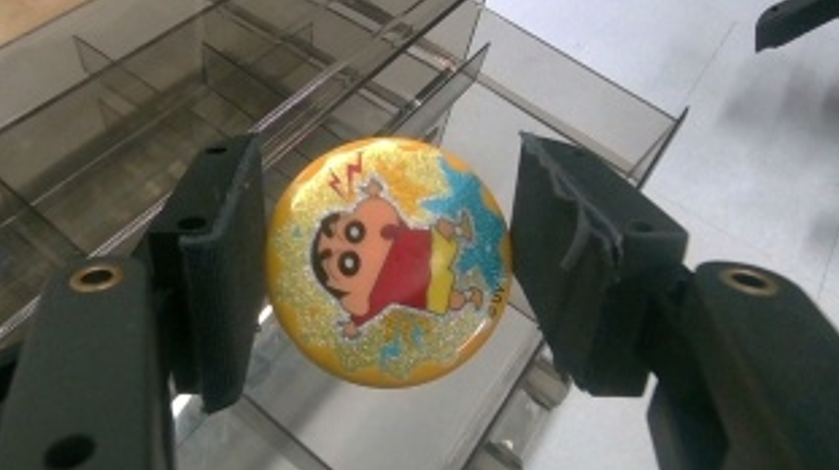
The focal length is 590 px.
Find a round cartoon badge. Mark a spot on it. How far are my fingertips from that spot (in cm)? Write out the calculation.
Where the fingertips would meet: pixel (376, 212), depth ≈ 10.8 cm
Round cartoon badge: pixel (387, 241), depth ≈ 9.4 cm
Ahead = object depth - fingertip depth = 9.4 - 10.8 = -1.4 cm
Right of the fingertips ≈ 0.1 cm
Down from the fingertips ≈ 0.5 cm
Total distance = √(ahead² + right² + down²) = √((-1.4)² + 0.1² + 0.5²) = 1.5 cm
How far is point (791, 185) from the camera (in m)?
0.306
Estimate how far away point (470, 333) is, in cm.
9.5
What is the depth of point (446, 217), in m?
0.095
